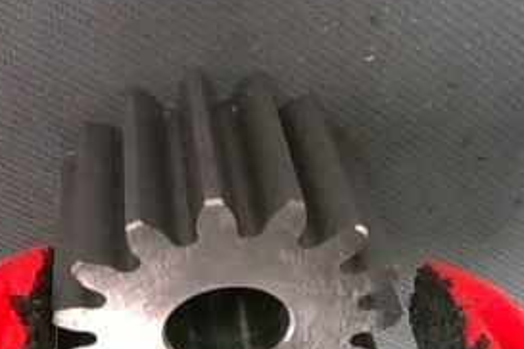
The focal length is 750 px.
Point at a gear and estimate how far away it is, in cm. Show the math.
Location: (217, 277)
Opposite edges: (56, 311), (362, 192)
Span in the image = √((362 − 56)² + (311 − 192)²) = 328 px
Real span ≈ 3.6 cm
Distance = focal length × real span ÷ span in the image = 750 × 3.6 ÷ 328 = 8.2 cm
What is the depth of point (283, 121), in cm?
9.7
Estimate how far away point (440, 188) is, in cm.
11.0
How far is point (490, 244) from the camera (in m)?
0.118
